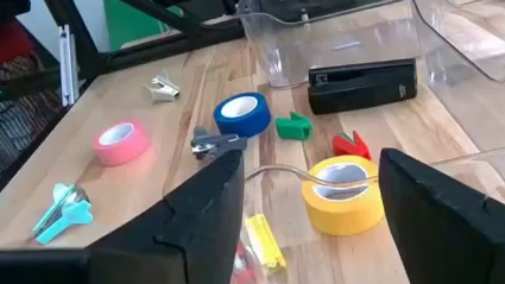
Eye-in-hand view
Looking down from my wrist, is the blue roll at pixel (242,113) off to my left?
Yep.
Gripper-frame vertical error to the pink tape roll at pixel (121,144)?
Down by 14.4 cm.
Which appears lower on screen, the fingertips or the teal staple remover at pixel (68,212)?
The teal staple remover at pixel (68,212).
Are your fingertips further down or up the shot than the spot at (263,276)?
Up.
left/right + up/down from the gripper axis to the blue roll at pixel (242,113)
Left by 5.4 cm, then down by 11.4 cm.
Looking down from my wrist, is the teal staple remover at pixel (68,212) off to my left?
Yep.
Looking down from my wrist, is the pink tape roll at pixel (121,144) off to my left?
Yep.
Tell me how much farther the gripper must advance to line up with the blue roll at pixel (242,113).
31.0 cm.
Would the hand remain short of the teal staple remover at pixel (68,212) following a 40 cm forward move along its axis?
Nope.
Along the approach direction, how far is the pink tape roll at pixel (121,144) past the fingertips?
29.0 cm.
